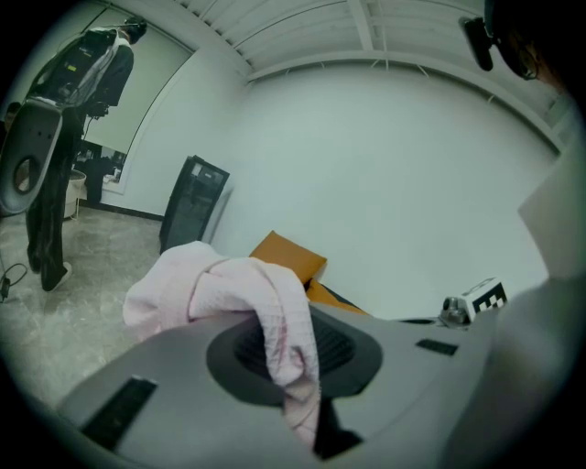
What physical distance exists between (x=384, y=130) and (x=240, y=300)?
1.236 metres

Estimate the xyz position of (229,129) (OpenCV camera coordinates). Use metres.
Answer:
(-0.922, -1.540, 1.619)

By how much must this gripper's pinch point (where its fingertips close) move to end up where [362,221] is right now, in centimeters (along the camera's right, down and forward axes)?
(40.0, -13.6, 65.2)

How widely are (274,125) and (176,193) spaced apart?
119.1cm

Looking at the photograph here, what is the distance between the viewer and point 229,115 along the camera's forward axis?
1631 millimetres

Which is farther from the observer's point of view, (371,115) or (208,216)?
(208,216)

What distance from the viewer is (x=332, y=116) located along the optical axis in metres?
0.927

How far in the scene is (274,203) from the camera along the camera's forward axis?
1060 mm

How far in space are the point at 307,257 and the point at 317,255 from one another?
6.6 centimetres

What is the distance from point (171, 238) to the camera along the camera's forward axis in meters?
1.127

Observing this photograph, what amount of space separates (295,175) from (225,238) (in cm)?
87.7

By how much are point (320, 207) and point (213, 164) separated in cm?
165.1

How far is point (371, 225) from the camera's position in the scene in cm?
73.5

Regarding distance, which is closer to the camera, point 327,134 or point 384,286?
point 384,286

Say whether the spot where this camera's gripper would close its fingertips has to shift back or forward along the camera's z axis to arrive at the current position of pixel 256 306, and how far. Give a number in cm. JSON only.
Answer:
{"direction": "back", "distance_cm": 3.3}

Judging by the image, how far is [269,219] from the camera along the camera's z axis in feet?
3.471

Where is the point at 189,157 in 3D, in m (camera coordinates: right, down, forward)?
(-1.090, -0.824, 1.138)

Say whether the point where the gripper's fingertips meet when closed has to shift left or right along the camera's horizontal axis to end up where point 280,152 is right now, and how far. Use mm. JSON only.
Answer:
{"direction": "left", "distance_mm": 115}

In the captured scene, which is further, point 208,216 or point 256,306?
point 208,216

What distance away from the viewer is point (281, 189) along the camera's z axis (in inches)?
41.26

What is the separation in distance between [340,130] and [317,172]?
1.352 feet

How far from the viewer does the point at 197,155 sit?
1.608m

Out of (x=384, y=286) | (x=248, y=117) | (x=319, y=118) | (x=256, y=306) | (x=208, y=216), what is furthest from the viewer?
(x=248, y=117)

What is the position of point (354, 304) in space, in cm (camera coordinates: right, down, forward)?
(35.7, 40.1, 71.0)

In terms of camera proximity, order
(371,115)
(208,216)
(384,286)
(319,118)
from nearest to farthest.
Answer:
(384,286)
(371,115)
(319,118)
(208,216)

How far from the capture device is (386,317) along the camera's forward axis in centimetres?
61.5

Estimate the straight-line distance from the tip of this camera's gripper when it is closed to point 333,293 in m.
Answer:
0.755
